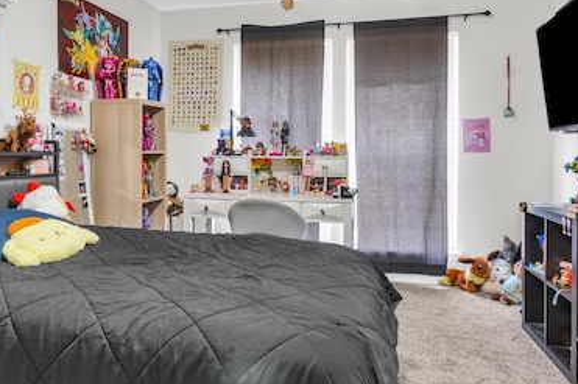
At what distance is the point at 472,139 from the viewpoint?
166 inches

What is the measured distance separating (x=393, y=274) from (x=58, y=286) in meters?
3.38

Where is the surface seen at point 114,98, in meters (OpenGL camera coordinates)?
(-1.41, 0.76, -3.70)

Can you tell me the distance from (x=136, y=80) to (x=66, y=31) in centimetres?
64

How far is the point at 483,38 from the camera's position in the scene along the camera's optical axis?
4120mm

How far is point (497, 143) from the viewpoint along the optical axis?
418 cm

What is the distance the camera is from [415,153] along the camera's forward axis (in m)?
4.23

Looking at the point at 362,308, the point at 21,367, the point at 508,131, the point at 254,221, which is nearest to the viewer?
the point at 21,367

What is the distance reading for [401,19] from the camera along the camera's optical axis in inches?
164

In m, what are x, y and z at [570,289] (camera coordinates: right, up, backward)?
(1.44, -0.49, -2.60)

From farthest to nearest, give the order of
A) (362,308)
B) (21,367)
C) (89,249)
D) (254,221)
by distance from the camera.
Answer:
(254,221) → (89,249) → (362,308) → (21,367)

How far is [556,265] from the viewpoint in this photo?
281cm

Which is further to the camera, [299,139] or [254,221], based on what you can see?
[299,139]

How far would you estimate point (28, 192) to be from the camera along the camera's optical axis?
267 cm

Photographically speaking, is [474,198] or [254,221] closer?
[254,221]

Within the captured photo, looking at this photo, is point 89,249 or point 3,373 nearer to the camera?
point 3,373

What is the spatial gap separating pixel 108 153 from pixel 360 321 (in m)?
2.81

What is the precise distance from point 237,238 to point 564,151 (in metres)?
2.88

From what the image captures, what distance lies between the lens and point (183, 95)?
462cm

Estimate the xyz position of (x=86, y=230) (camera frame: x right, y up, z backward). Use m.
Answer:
(-1.01, -0.19, -2.34)

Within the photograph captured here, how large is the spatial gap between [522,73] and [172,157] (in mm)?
3284

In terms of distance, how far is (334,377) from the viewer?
1133mm

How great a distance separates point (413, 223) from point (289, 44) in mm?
1979
